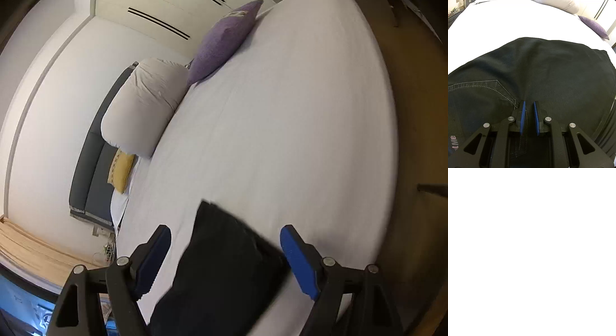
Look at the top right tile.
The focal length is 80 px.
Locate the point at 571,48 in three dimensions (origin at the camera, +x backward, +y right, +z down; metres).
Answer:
(-0.190, 0.111, -0.098)

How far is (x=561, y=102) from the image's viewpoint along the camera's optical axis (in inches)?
5.35

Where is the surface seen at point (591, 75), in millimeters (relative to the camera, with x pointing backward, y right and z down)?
(-173, 160, -23)

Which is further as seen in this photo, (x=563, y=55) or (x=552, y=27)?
(x=552, y=27)

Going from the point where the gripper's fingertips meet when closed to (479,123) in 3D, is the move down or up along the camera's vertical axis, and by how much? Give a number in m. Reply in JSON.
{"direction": "down", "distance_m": 0.029}

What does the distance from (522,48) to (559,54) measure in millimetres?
88

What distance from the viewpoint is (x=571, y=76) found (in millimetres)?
160

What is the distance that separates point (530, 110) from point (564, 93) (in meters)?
0.072

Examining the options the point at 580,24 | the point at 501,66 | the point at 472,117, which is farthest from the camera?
the point at 580,24

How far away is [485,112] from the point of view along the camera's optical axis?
4.16 inches

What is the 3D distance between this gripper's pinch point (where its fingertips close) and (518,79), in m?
0.046

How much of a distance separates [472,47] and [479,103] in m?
0.163

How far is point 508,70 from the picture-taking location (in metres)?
0.137

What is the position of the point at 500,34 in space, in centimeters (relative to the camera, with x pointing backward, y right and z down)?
(-19.4, -9.5, -14.8)

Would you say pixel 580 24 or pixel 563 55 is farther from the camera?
pixel 580 24

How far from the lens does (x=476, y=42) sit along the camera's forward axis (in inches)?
6.61

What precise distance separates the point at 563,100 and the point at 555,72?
0.058 m

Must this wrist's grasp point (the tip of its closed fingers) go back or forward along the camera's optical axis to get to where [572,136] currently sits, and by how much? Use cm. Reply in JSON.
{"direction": "back", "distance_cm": 7.8}

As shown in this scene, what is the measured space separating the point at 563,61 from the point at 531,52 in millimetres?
77

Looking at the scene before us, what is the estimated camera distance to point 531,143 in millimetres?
100

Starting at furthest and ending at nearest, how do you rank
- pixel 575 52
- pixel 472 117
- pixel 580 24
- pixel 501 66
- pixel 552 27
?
pixel 580 24 > pixel 552 27 > pixel 575 52 > pixel 501 66 > pixel 472 117

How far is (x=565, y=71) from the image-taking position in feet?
0.526

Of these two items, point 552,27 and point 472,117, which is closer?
point 472,117

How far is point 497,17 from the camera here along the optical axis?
0.247 metres

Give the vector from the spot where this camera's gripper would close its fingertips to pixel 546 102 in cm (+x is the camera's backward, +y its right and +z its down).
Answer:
(-0.2, 2.7, -0.1)

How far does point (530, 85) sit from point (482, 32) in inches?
9.75

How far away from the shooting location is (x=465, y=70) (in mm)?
119
